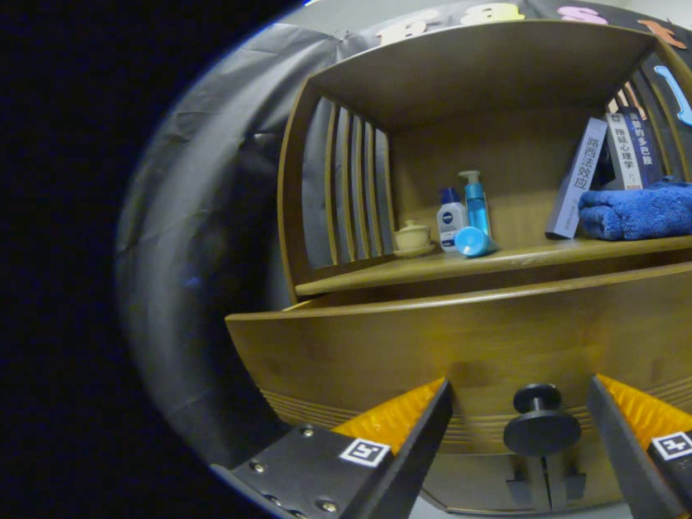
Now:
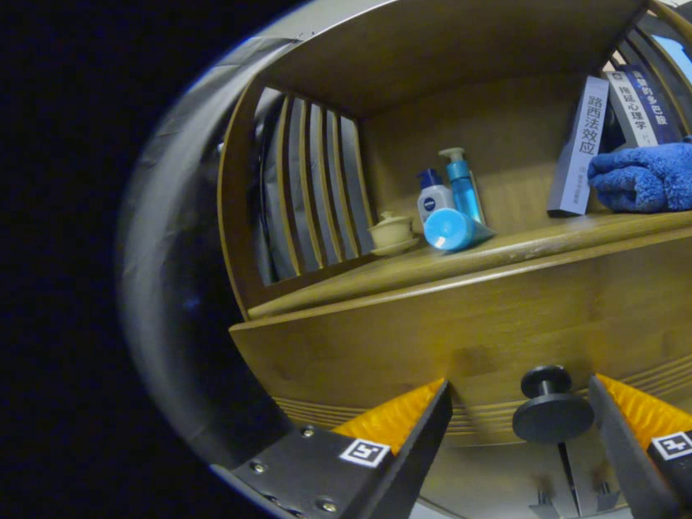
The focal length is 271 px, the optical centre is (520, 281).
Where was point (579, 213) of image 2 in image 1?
[569, 236]
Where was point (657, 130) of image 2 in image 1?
[642, 169]
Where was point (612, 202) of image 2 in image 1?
[591, 230]
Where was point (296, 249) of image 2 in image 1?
[336, 241]
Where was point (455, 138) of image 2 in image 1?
[473, 160]
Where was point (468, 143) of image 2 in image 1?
[483, 166]
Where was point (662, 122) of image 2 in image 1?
[648, 162]
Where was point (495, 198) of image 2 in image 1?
[502, 217]
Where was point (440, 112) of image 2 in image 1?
[463, 135]
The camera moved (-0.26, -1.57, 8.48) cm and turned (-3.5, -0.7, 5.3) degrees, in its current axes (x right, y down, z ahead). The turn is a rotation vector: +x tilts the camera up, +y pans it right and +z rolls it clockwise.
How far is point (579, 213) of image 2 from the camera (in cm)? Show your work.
Same point in image 1: (569, 236)
Lens distortion: too large to triangulate
Depth: about 31.8 cm
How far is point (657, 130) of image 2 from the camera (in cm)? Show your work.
Same point in image 1: (642, 169)
Lens distortion: too large to triangulate
Depth: about 27.8 cm
